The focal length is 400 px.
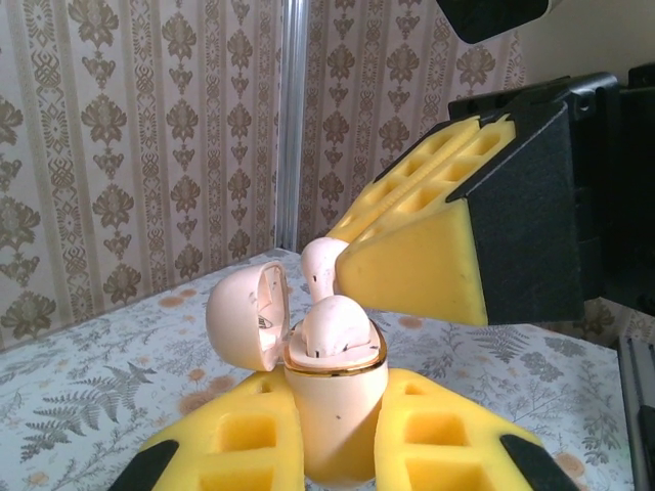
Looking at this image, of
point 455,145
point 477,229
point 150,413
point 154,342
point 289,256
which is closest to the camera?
point 477,229

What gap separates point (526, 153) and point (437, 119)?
0.73 m

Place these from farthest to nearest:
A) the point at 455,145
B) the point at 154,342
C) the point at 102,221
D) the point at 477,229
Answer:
the point at 102,221
the point at 154,342
the point at 455,145
the point at 477,229

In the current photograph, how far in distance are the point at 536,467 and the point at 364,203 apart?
0.292 feet

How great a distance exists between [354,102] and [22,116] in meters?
0.58

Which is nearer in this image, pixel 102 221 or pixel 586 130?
pixel 586 130

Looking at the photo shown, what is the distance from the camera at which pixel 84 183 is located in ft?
1.95

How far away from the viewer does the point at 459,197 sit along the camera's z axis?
93 mm

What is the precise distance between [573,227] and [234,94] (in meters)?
0.80

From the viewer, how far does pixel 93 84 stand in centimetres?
57.4

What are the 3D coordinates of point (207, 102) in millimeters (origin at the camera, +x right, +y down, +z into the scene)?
(-233, -270, 747)

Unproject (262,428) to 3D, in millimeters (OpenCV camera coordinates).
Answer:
(-12, 32, 70)

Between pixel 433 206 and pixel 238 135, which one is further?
pixel 238 135

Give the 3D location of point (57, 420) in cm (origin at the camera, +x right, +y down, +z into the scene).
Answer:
(-29.1, 18.6, 42.0)

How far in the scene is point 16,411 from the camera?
1.404 feet

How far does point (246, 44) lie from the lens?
0.79m

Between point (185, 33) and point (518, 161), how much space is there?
737 millimetres

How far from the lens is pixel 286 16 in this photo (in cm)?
85.7

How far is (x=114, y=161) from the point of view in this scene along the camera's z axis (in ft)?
2.05

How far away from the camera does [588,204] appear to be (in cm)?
11.1

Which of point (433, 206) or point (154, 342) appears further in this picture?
point (154, 342)

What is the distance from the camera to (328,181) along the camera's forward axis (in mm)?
936

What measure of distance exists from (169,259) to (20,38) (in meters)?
0.40
